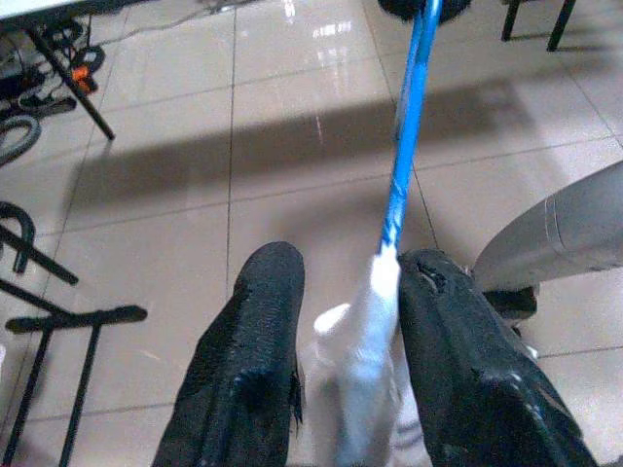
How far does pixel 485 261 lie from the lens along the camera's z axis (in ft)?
1.911

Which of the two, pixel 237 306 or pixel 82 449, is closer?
pixel 237 306

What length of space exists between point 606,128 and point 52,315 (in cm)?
159.8

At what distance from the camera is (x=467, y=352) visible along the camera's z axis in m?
0.061

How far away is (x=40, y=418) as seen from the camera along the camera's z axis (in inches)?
36.36

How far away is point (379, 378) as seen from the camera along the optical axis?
0.291 ft

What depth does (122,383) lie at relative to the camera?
3.117 ft

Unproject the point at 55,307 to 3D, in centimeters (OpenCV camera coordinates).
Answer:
(-64.1, 17.7, 96.8)

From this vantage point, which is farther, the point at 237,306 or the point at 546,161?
the point at 546,161

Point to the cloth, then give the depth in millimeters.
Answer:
(360, 389), 91 millimeters

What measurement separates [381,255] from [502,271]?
52.1 cm

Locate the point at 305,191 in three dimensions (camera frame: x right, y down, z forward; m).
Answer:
(-0.031, -0.131, 1.163)

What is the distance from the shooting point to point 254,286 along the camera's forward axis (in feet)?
0.245

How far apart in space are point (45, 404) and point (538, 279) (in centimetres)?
108.6

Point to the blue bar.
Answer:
(405, 147)

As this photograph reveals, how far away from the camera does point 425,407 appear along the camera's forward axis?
7.1 cm

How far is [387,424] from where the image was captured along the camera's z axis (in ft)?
0.296

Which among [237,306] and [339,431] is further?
[339,431]

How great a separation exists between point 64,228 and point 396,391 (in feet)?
4.600
